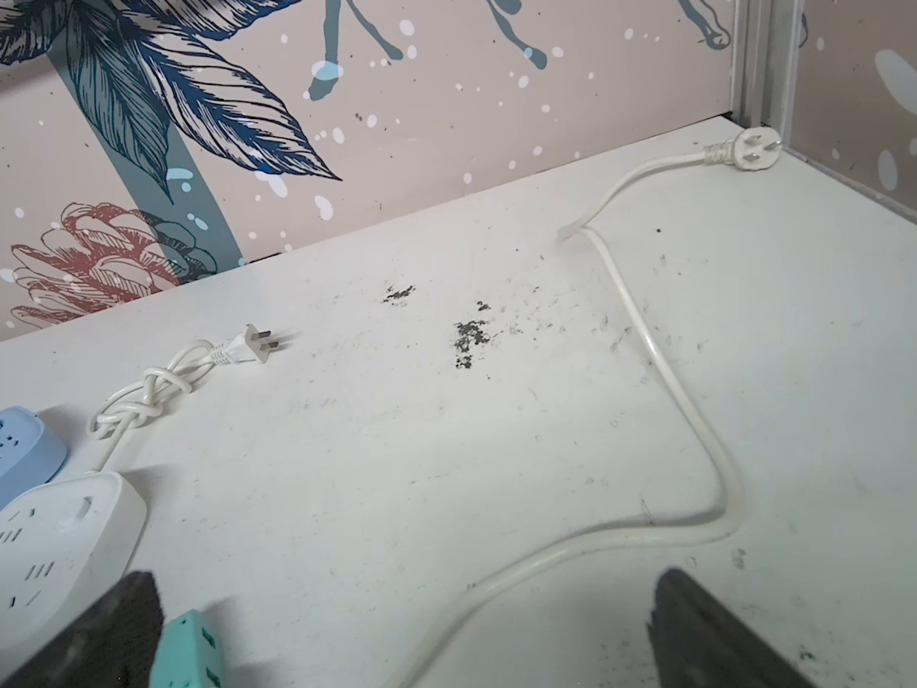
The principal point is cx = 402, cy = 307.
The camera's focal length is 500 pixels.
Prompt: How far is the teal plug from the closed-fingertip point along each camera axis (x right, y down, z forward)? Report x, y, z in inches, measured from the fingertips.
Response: [-3.5, 3.5, 4.5]

